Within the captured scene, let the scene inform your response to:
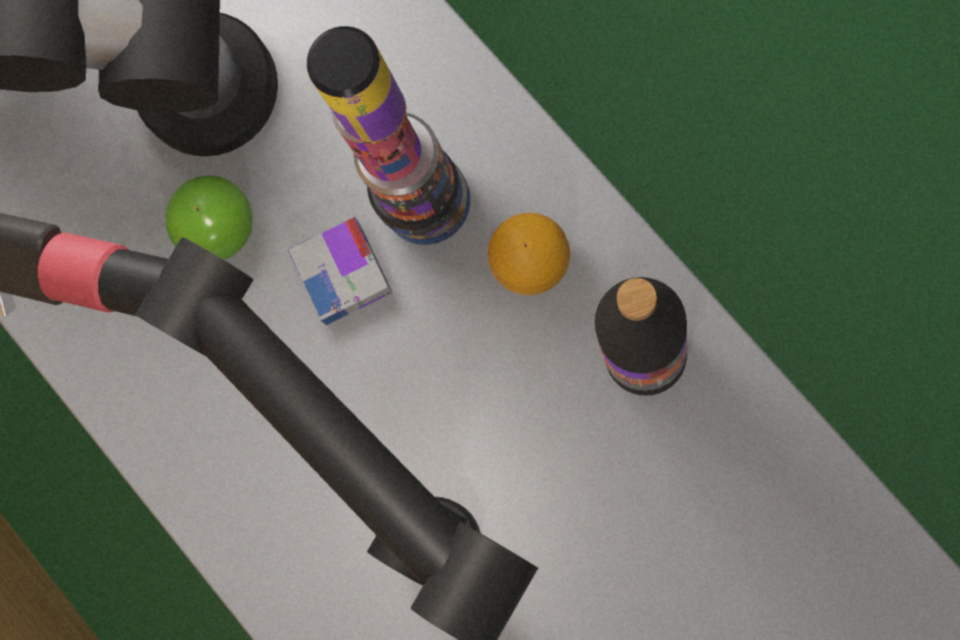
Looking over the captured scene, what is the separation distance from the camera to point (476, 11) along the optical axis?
8.759 ft

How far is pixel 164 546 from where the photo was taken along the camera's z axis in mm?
2590

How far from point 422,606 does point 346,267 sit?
559 mm

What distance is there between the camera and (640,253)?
1.69 metres

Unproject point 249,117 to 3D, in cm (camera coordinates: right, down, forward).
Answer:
(-21.9, -19.2, 171.9)

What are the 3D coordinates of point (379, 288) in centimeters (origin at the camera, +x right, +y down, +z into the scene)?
(-9.4, -2.9, 168.5)

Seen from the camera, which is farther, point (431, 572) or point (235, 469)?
point (235, 469)

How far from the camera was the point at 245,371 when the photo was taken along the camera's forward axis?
1276 mm

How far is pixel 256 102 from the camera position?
1721 mm

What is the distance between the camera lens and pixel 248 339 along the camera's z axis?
1282 mm

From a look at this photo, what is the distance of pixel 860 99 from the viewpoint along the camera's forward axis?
101.68 inches

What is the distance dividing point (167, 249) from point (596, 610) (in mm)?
535

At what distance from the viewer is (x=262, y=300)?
5.657ft

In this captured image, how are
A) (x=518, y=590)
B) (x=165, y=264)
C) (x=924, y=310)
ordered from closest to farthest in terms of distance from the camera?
(x=518, y=590)
(x=165, y=264)
(x=924, y=310)

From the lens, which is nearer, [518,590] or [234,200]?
[518,590]

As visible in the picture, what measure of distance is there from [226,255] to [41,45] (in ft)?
0.95

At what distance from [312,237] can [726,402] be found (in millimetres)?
415
